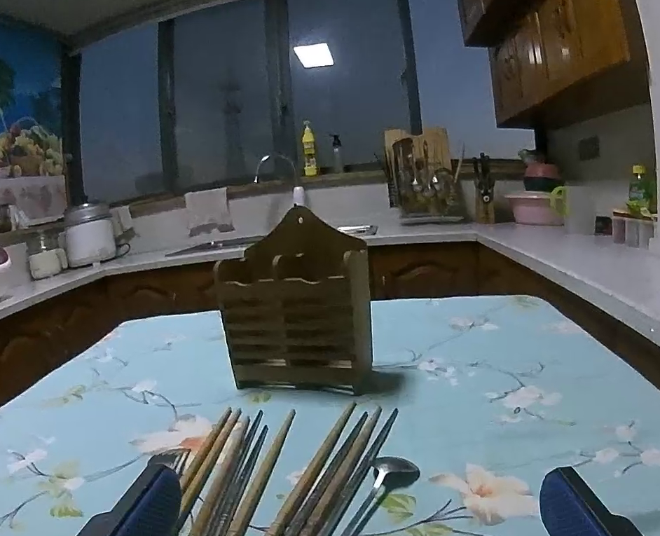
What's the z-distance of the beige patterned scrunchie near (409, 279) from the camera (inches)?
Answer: Not in this picture
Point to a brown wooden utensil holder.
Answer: (295, 312)
